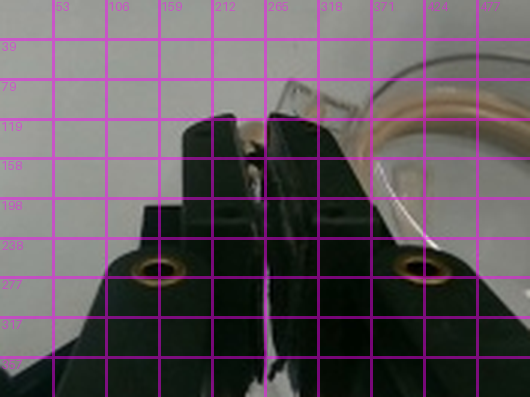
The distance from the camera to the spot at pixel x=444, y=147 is seven inches.
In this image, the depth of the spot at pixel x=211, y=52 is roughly twelve inches.
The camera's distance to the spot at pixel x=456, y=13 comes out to fifteen inches.
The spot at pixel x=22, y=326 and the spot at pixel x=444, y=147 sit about six inches from each other.
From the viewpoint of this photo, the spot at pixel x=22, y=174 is ten inches away.
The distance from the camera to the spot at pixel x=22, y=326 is eight inches.
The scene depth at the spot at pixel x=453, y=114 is seven inches.
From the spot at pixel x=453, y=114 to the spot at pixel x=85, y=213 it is five inches.
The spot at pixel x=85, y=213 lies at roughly ten inches from the camera.
